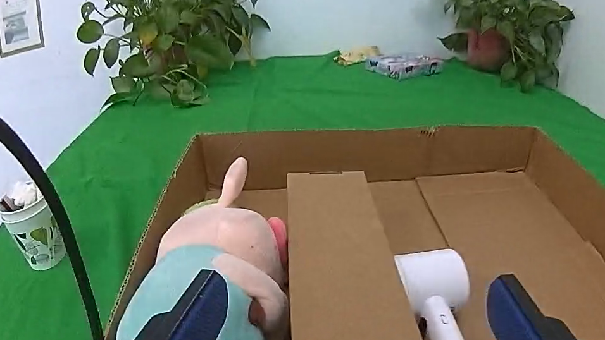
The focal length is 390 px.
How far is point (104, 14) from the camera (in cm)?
88.7
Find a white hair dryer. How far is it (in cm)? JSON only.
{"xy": [442, 313], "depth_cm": 27.8}
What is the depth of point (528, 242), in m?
0.41
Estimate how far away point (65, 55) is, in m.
1.05
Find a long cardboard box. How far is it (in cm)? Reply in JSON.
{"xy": [347, 301], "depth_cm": 25.6}
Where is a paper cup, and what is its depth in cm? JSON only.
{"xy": [34, 231], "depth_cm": 31.3}
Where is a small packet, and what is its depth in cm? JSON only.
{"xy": [404, 65], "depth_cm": 100.3}
